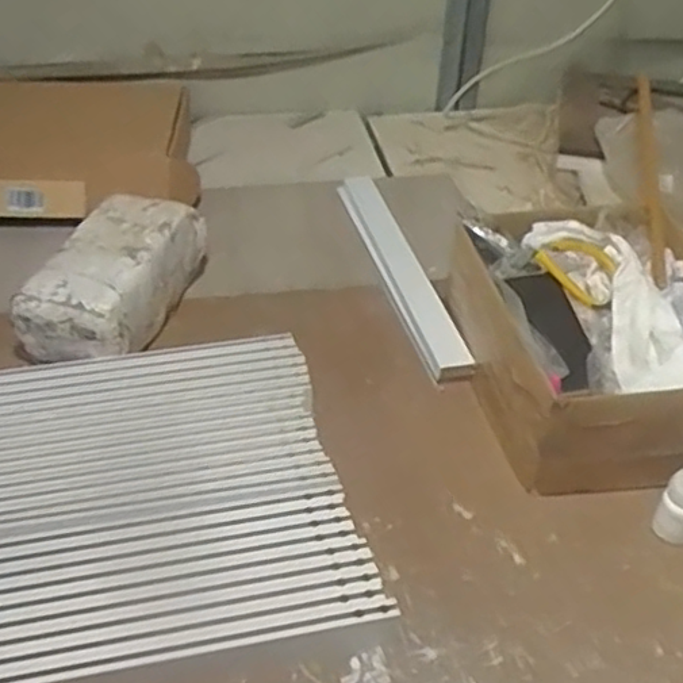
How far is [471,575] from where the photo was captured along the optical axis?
2.311 ft

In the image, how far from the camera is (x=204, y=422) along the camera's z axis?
2.644ft

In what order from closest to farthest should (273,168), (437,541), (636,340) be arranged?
1. (437,541)
2. (636,340)
3. (273,168)

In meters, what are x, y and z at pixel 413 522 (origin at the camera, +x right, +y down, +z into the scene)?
(0.067, 0.169, 0.751)

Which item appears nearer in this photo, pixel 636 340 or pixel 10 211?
pixel 636 340

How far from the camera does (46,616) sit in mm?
613

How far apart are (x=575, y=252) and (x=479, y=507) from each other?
1.005 ft

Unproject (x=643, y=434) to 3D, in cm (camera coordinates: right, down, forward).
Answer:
(27.3, 8.5, 74.3)

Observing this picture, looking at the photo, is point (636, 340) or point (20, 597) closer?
point (20, 597)

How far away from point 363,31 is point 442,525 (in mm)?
1092

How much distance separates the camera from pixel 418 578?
2.299ft

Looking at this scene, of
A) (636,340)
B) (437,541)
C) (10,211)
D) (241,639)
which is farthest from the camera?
(10,211)

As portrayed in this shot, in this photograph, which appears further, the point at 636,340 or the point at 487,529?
the point at 636,340

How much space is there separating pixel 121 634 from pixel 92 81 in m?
1.146

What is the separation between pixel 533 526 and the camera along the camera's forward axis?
748 mm

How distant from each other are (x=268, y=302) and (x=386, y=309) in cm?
15.1

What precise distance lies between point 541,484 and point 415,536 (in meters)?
0.133

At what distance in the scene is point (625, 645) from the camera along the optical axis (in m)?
0.649

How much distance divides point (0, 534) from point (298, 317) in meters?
0.468

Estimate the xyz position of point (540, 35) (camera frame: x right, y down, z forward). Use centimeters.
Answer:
(34.0, -52.3, 143.8)

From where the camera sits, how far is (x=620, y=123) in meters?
1.239

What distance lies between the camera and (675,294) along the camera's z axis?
0.826 m

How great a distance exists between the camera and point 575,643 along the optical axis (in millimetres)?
650
